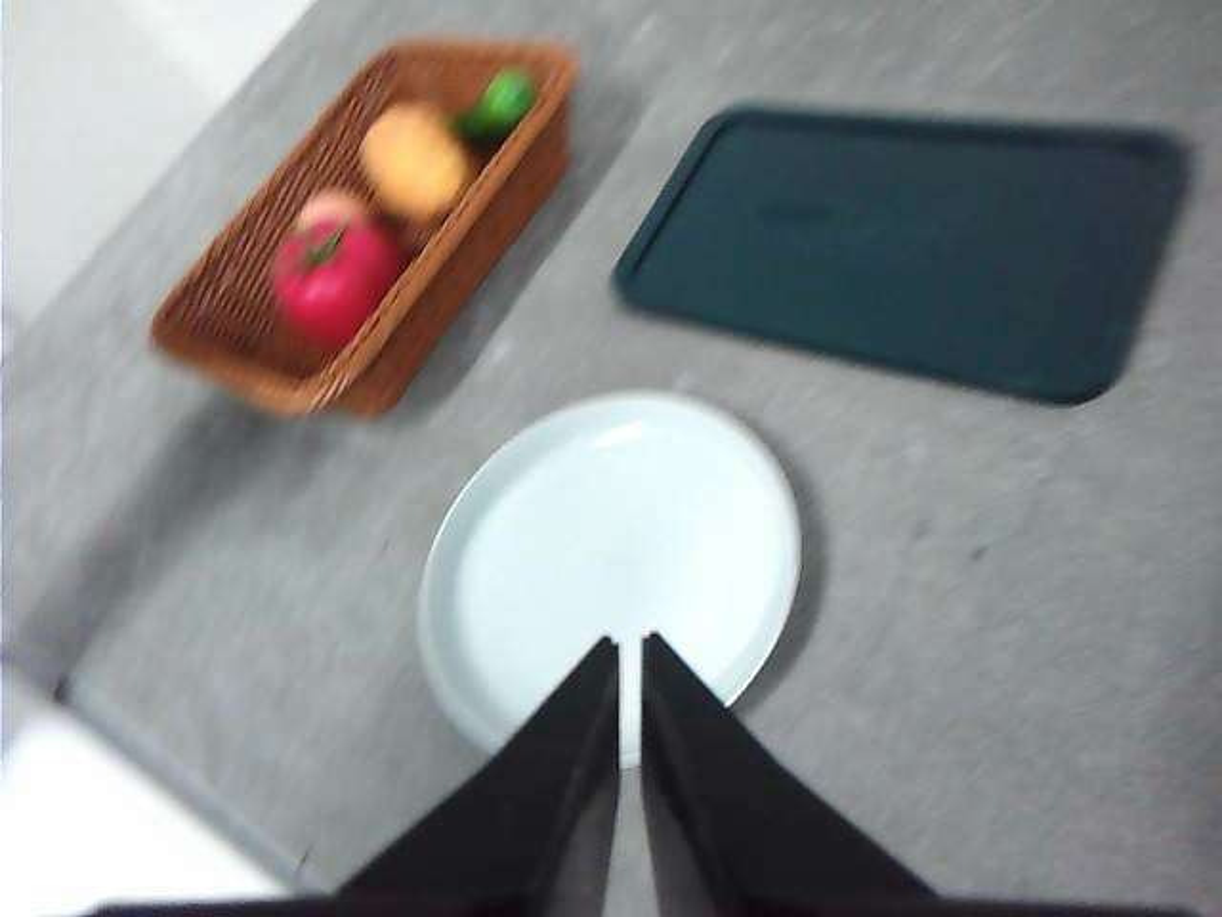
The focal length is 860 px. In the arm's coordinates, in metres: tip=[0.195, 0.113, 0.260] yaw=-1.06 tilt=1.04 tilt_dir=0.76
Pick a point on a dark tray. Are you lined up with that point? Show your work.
Dark tray: at (951, 249)
Spot straight below the gripper: (891, 910)
Error right in the picture: about 0.081 m
Error up in the picture: about 0.287 m
Picture right, in the arm's axes = (cos(yaw), sin(yaw)) = (cos(-1.06), sin(-1.06)) = (0.489, -0.872)
Picture up, in the arm's axes = (-sin(yaw), cos(yaw)) = (0.872, 0.489)
Move = error right * picture right + error up * picture up = 0.081 * (0.489, -0.872) + 0.287 * (0.872, 0.489) = (0.290, 0.070) m
Goal = tip + move = (0.195, 0.113) + (0.290, 0.070) = (0.485, 0.183) m
Length of the move = sqrt(0.290^2 + 0.070^2) = 0.298 m
Lined up (within 0.02 m)? 0.298 >= 0.02, so no
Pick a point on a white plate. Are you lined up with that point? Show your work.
White plate: at (634, 514)
Spot straight below the gripper: (891, 910)
Error right in the picture: about -0.091 m
Error up in the picture: about 0.174 m
Picture right, in the arm's axes = (cos(yaw), sin(yaw)) = (cos(-1.06), sin(-1.06)) = (0.489, -0.872)
Picture up, in the arm's axes = (-sin(yaw), cos(yaw)) = (0.872, 0.489)
Move = error right * picture right + error up * picture up = -0.091 * (0.489, -0.872) + 0.174 * (0.872, 0.489) = (0.107, 0.164) m
Goal = tip + move = (0.195, 0.113) + (0.107, 0.164) = (0.302, 0.277) m
Length of the move = sqrt(0.107^2 + 0.164^2) = 0.196 m
Lined up (within 0.02 m)? 0.196 >= 0.02, so no
